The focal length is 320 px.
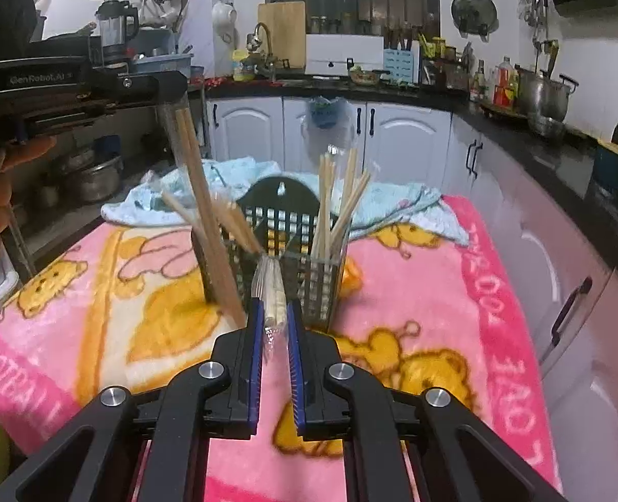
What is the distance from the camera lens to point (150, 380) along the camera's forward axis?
29.4cm

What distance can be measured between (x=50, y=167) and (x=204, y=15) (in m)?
1.30

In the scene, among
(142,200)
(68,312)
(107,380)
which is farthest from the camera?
(142,200)

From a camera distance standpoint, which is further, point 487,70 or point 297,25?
point 297,25

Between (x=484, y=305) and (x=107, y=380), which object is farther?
(x=484, y=305)

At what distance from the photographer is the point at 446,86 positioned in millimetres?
1527

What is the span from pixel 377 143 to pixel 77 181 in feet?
4.29

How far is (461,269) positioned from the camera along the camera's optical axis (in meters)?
0.47

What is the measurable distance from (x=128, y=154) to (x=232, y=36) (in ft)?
3.47

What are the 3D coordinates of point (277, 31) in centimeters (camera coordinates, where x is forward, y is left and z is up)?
(163.9, 16.5, 138.8)

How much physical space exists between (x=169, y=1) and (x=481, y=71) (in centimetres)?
191.3

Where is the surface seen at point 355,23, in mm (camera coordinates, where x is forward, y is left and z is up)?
(1600, -340, 1417)

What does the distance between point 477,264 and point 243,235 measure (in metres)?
0.39

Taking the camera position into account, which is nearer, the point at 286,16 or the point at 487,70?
the point at 487,70

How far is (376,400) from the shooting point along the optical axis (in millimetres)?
72

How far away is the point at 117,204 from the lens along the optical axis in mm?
622

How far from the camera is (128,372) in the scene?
0.30 metres

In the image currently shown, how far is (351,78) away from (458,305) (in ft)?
5.21

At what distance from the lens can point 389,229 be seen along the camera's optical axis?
58.1 centimetres

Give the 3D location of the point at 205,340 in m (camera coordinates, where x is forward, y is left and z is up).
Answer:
(0.352, 0.122, -0.108)

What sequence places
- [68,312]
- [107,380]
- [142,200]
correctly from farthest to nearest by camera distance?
[142,200] → [68,312] → [107,380]

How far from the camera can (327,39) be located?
165.8cm

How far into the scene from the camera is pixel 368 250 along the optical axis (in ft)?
1.73
